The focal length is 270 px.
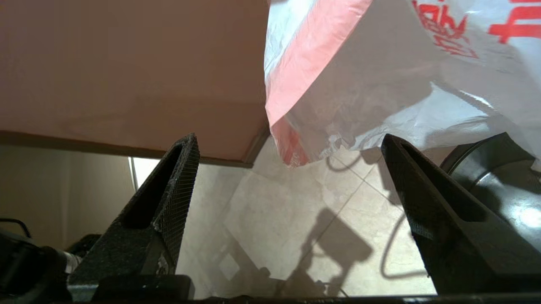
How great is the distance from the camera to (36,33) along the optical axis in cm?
36.9

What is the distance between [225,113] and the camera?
673 millimetres

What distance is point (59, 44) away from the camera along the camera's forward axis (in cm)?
39.1

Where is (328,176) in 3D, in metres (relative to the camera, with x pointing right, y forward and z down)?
(0.142, 0.683, 0.057)

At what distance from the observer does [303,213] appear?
71.5 centimetres

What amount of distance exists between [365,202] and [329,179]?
0.342 ft

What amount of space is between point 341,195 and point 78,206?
3.316 feet

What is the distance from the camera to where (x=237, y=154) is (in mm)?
802

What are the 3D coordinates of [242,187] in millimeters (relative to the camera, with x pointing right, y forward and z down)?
(-91, 866, 107)

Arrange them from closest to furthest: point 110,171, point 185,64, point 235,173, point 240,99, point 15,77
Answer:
point 15,77 < point 185,64 < point 240,99 < point 235,173 < point 110,171

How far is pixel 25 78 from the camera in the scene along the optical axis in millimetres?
390

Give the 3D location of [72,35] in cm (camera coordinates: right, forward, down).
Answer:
(-28.9, 39.4, -17.3)

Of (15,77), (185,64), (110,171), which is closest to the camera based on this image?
(15,77)

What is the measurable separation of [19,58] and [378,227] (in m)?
0.685

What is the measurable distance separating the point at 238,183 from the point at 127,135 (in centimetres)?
40.5

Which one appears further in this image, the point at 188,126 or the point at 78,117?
the point at 188,126

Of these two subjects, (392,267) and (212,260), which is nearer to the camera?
(392,267)

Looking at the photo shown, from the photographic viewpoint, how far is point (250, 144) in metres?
0.809

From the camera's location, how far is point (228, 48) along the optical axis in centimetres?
56.9

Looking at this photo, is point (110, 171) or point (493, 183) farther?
point (110, 171)

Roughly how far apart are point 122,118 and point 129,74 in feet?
0.290

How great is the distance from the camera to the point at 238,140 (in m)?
0.764

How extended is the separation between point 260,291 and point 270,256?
4.33 inches
